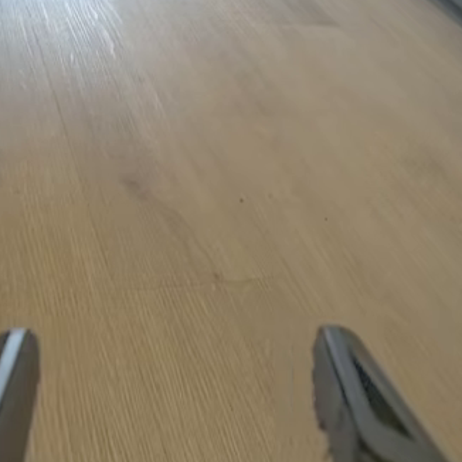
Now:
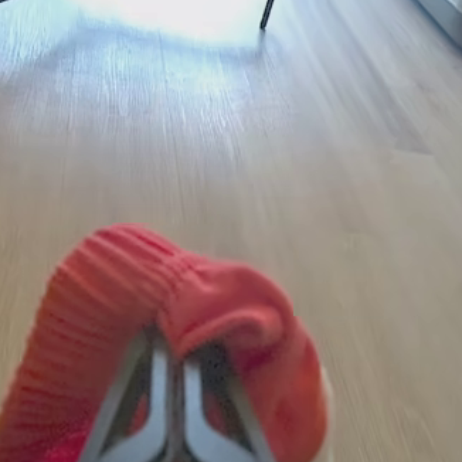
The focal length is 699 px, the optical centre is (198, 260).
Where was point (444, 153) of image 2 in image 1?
[354, 25]
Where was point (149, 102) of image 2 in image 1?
[1, 1]
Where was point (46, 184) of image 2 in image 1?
out of view
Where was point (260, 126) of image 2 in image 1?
[140, 15]
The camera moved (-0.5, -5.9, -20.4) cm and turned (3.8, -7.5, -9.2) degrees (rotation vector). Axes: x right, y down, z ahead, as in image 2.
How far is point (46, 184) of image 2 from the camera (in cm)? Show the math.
Match in image 1: out of view, so can't triangulate
Depth by eye ≈ 105.5 cm
